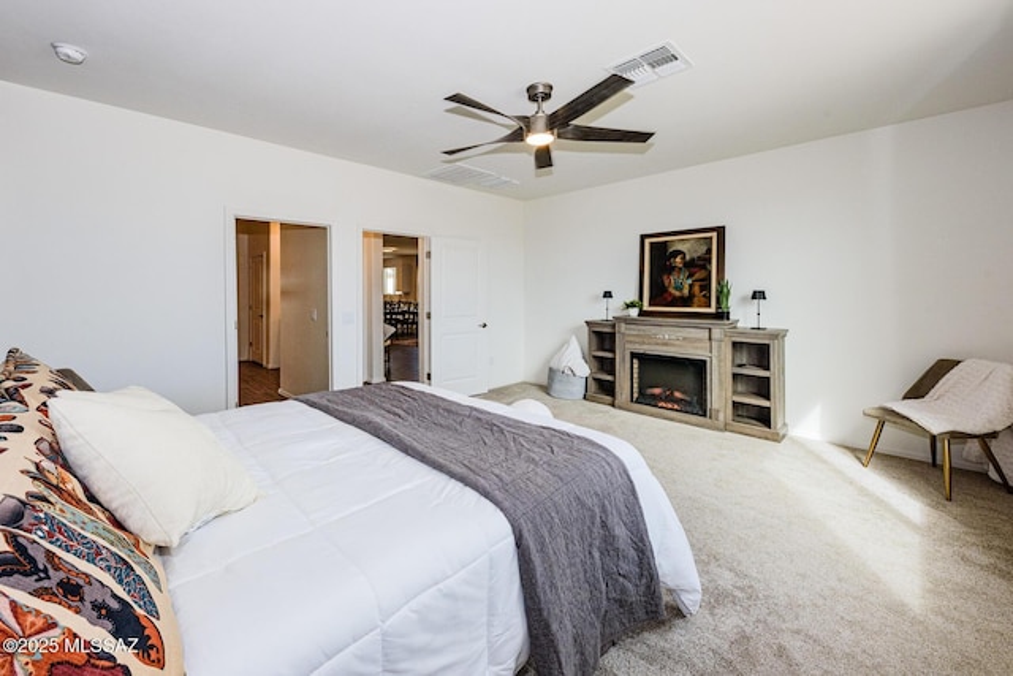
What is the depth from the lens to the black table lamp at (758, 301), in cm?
414.1
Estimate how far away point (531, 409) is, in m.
2.701
